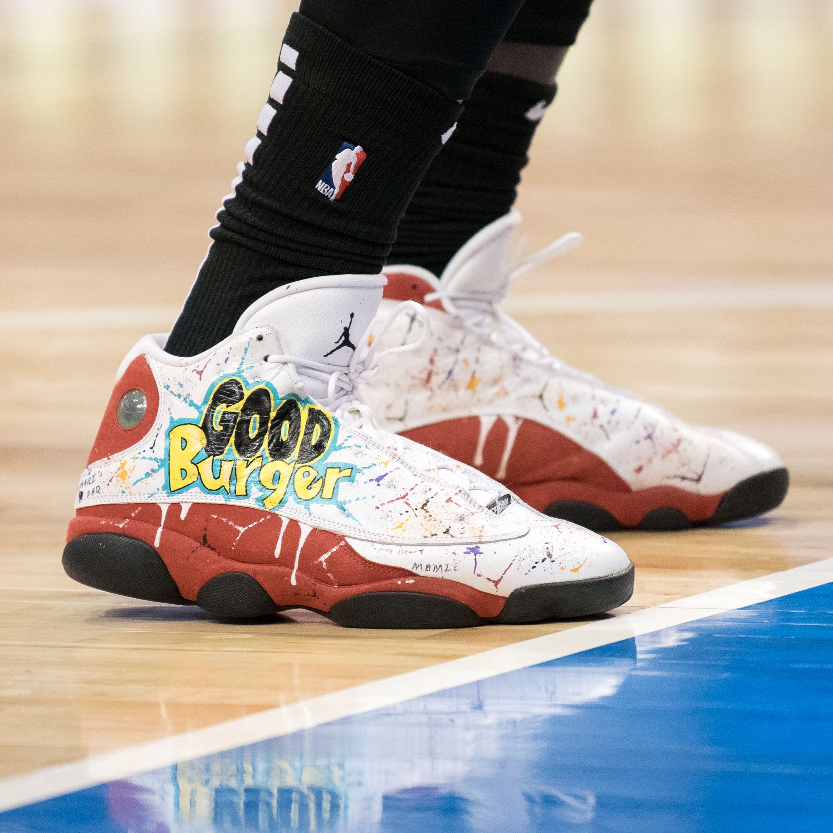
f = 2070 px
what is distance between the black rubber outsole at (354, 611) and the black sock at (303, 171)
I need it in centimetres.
25 centimetres.
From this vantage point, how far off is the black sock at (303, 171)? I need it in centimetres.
116 centimetres.
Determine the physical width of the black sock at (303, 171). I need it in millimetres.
96 millimetres.
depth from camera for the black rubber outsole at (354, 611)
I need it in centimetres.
114 centimetres.
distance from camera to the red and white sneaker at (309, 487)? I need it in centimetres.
116 centimetres.
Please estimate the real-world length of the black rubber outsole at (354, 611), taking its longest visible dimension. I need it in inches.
12 inches.
